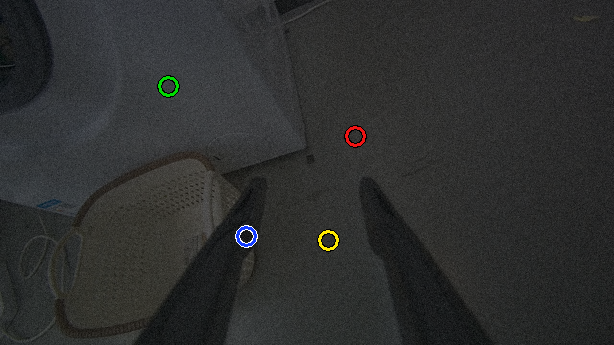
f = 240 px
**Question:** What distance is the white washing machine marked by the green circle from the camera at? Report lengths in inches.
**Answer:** 11.2 in

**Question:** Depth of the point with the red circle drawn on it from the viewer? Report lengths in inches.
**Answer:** 18.8 in

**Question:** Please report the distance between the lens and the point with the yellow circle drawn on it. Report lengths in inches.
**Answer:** 16.1 in

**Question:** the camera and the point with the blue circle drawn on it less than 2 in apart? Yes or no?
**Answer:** no

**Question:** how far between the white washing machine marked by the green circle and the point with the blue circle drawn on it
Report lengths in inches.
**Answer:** 11.0 in

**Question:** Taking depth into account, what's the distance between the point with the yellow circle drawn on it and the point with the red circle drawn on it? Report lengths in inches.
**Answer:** 8.3 in

